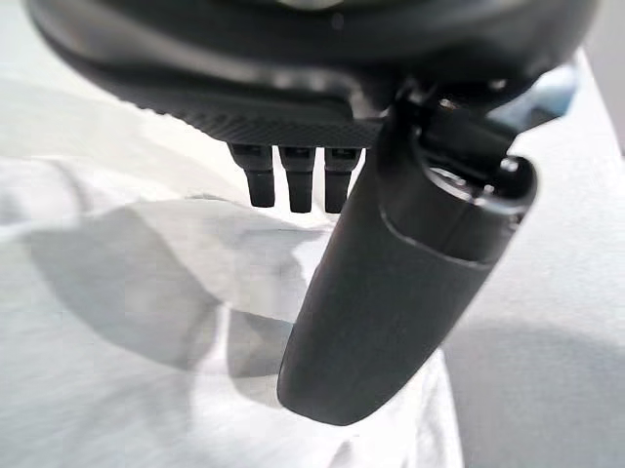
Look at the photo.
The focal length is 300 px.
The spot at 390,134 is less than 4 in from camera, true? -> Yes.
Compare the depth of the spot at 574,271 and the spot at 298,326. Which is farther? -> the spot at 574,271
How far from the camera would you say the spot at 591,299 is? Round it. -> I'd say 11 in.
